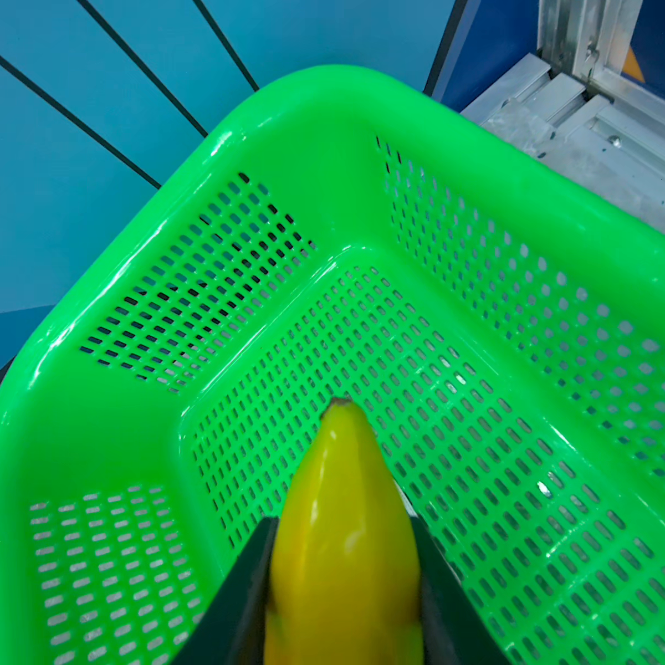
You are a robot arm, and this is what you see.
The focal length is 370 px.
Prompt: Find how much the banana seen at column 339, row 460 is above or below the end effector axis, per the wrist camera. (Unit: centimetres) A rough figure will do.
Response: up: 3

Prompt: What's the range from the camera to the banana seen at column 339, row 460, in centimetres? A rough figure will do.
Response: 8

